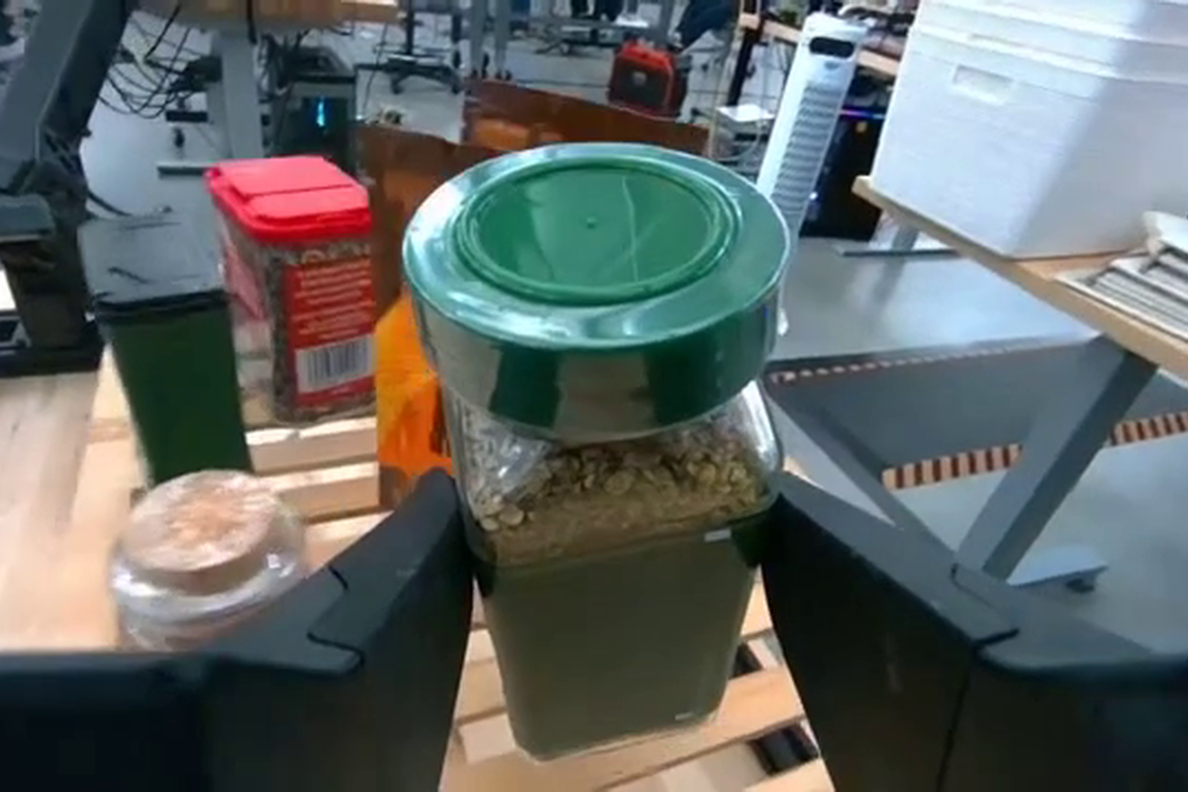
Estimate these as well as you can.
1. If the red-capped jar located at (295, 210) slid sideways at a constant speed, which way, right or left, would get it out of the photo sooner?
left
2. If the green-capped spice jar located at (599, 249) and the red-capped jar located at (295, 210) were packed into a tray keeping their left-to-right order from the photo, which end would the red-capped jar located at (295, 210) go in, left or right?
left
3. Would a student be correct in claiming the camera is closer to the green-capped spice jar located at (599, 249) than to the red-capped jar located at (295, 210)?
yes
